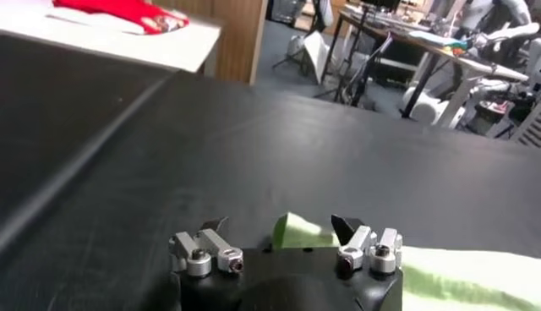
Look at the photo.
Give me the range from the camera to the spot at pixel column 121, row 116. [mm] Estimated at 358 millimetres.
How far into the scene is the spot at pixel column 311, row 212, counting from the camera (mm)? It's roughly 291 millimetres from the lens.
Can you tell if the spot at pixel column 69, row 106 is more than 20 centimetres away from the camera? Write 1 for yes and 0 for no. 1
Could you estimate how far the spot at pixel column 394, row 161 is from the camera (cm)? 42 centimetres or so.
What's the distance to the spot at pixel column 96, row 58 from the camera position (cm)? 48 centimetres.
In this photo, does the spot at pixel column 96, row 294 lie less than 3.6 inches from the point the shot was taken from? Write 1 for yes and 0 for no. 0
